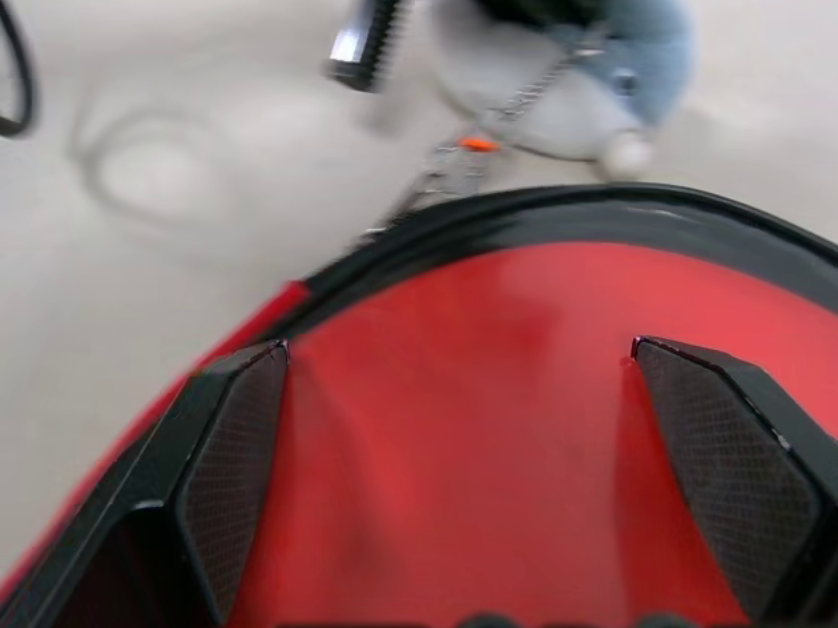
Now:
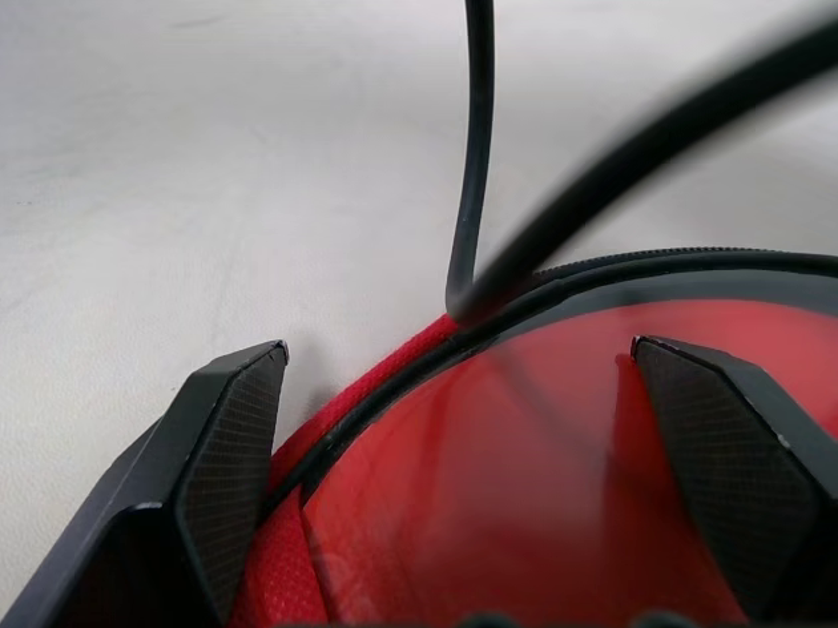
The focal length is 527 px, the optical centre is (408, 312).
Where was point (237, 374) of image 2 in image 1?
on the gripper
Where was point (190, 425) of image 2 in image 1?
on the gripper
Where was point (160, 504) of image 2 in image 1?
on the gripper
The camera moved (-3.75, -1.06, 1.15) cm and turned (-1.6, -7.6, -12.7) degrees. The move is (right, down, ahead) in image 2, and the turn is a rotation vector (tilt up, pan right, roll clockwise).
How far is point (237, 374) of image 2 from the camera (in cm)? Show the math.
Match in image 1: it moves with the camera, so can't triangulate
Depth ≈ 7.8 cm
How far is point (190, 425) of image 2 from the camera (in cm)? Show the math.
Match in image 1: it moves with the camera, so can't triangulate
Depth ≈ 6.6 cm
